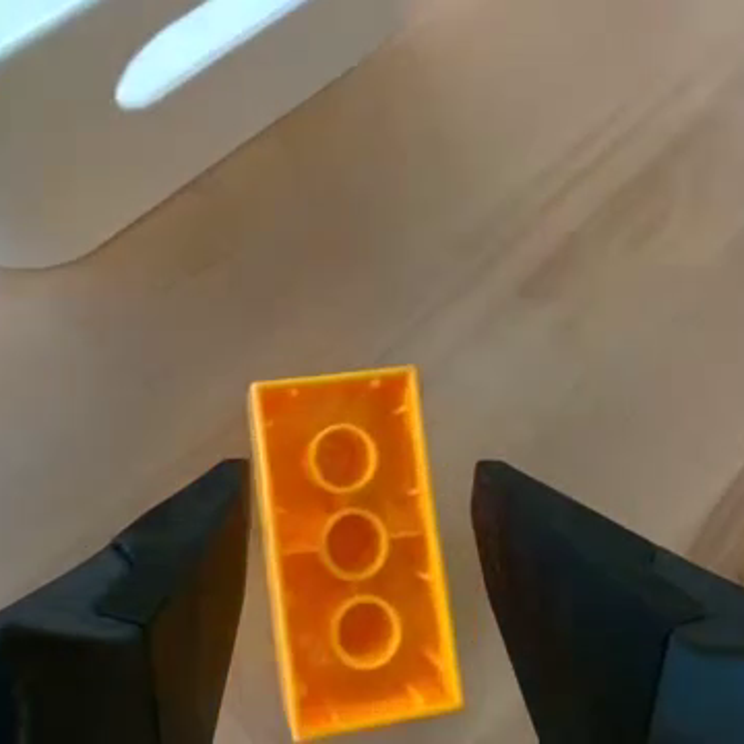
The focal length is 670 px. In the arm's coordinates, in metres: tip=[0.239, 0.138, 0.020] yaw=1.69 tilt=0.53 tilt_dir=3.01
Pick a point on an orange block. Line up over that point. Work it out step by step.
Orange block: at (350, 548)
Spot straight below the gripper: (369, 494)
Offset right in the image ≈ -0.004 m
Offset up in the image ≈ -0.010 m
Image right, in the arm's axes = (cos(yaw), sin(yaw)) = (cos(1.69), sin(1.69)) = (-0.119, 0.993)
Image up, in the arm's axes = (-sin(yaw), cos(yaw)) = (-0.993, -0.119)
Move = offset right * image right + offset up * image up = -0.004 * (-0.119, 0.993) + (-0.010) * (-0.993, -0.119) = (0.010, -0.003) m
Target = tip + move = (0.239, 0.138) + (0.010, -0.003) = (0.249, 0.135) m
Length of the move = sqrt(0.010^2 + (-0.003)^2) = 0.010 m
Lined up already (within 0.02 m)? 0.010 < 0.02, so yes
